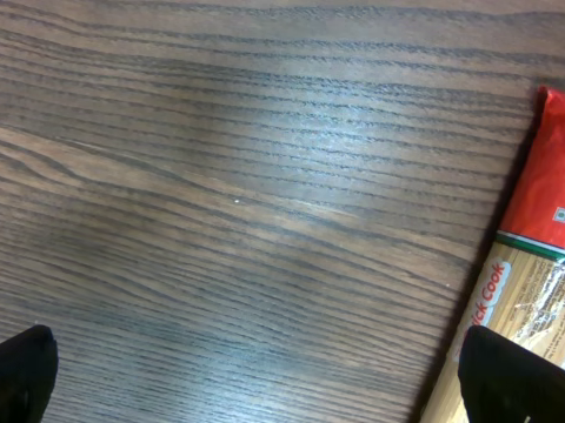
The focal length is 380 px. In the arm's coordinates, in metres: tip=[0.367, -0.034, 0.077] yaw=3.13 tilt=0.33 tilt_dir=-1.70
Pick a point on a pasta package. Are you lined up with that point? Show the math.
Pasta package: pixel (550, 293)
Going straight down, the gripper lands at: (243, 260)
Gap right in the picture ~ 0.134 m
Gap up in the picture ~ -0.009 m
Picture right, in the arm's axes = (cos(yaw), sin(yaw)) = (cos(3.13), sin(3.13)) = (-1.000, 0.012)
Picture up, in the arm's axes = (-sin(yaw), cos(yaw)) = (-0.012, -1.000)
Move = gap right * picture right + gap up * picture up = 0.134 * (-1.000, 0.012) + (-0.009) * (-0.012, -1.000) = (-0.134, 0.011) m
New position = tip + move = (0.367, -0.034) + (-0.134, 0.011) = (0.233, -0.023) m
Distance to move = sqrt((-0.134)**2 + 0.011**2) = 0.134 m
Lined up (within 0.02 m)? 0.134 >= 0.02, so no
